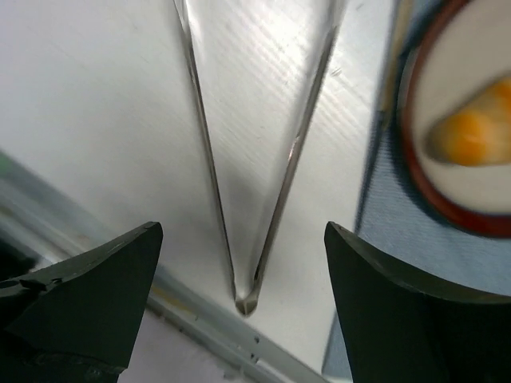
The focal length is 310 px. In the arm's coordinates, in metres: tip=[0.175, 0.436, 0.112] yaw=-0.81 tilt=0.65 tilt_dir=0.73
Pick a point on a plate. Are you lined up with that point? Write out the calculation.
Plate: at (464, 52)
Where the gripper would land if lowered straight down: (244, 188)
Offset right in the image ≈ 0.148 m
Offset up in the image ≈ 0.098 m
Image right, in the arm's axes = (cos(yaw), sin(yaw)) = (cos(-0.81), sin(-0.81)) = (0.689, -0.724)
Image up, in the arm's axes = (-sin(yaw), cos(yaw)) = (0.724, 0.689)
Move = offset right · image right + offset up · image up = 0.148 · (0.689, -0.724) + 0.098 · (0.724, 0.689) = (0.173, -0.040) m
Goal = tip + move = (0.175, 0.436) + (0.173, -0.040) = (0.348, 0.396) m
Distance to move = √(0.173² + (-0.040)²) = 0.178 m
Lined up (within 0.02 m)? 0.178 ≥ 0.02, so no
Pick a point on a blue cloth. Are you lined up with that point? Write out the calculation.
Blue cloth: at (398, 223)
Where the gripper would land if lowered straight down: (244, 188)
Offset right in the image ≈ 0.122 m
Offset up in the image ≈ -0.026 m
Image right, in the arm's axes = (cos(yaw), sin(yaw)) = (cos(-0.81), sin(-0.81)) = (0.689, -0.724)
Image up, in the arm's axes = (-sin(yaw), cos(yaw)) = (0.724, 0.689)
Move = offset right · image right + offset up · image up = 0.122 · (0.689, -0.724) + (-0.026) · (0.724, 0.689) = (0.065, -0.106) m
Goal = tip + move = (0.175, 0.436) + (0.065, -0.106) = (0.240, 0.330) m
Distance to move = √(0.065² + (-0.106)²) = 0.124 m
Lined up (within 0.02 m)? 0.124 ≥ 0.02, so no
